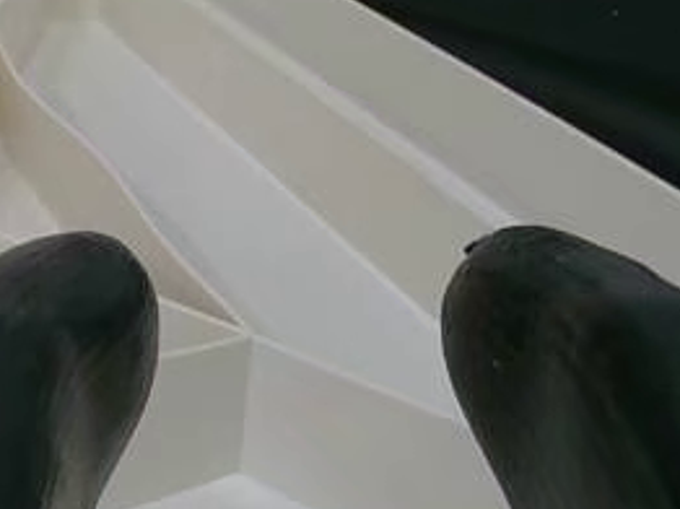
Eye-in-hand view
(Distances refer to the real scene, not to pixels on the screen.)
Input: Estimate the distance that separates the spot at pixel <556, 429> and the spot at pixel <162, 19>.
Output: roughly 12.1 in
Input: Of the spot at pixel <162, 19> and the spot at pixel <138, 125>, which has the smaller depth?
Output: That would be the spot at pixel <138, 125>.
Input: what depth is the spot at pixel <673, 89> at
Output: 15.1 in or so.
Input: Camera-to-spot at pixel <9, 24> range?
Output: That's 12.3 in.
Input: Any idea how far the spot at pixel <403, 58> is from the spot at pixel <673, 89>?
Output: roughly 4.5 in
